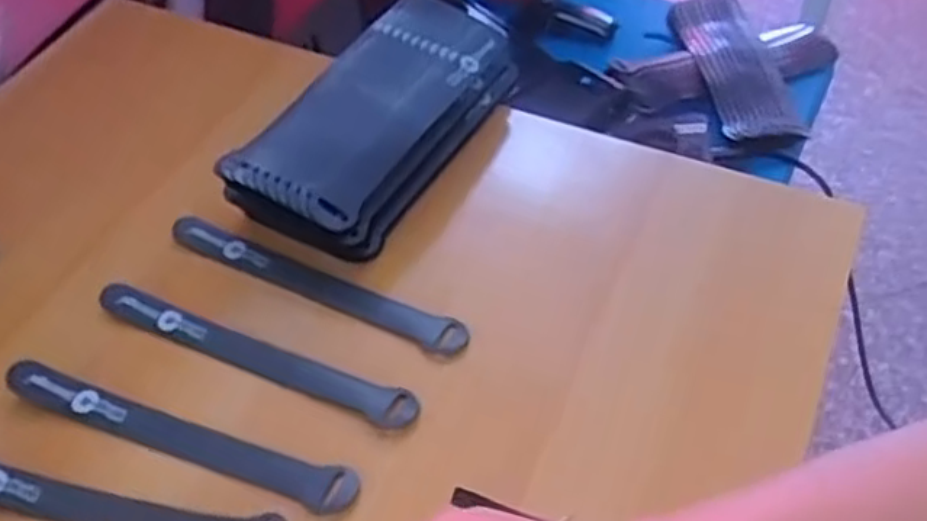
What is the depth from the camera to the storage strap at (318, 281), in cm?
51.1
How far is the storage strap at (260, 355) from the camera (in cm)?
47.8
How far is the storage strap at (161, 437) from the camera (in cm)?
44.6
